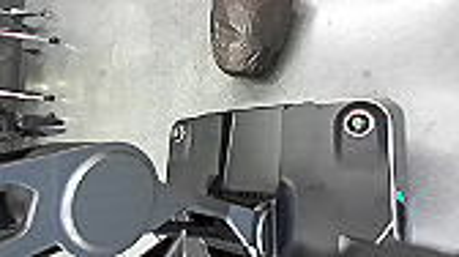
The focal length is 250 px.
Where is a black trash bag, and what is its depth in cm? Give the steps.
Position in the image: (249, 20)
Endpoints: (211, 38), (285, 38)
Size in pixels = 285 - 211 = 74 px
True size ≈ 24.9 cm
Distance from the camera = focal length * true size / size in pixels = 250 * 24.9 / 74 = 84.1 cm
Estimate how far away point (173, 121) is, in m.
1.24
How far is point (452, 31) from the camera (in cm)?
65.0
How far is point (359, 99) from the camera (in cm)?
52.2
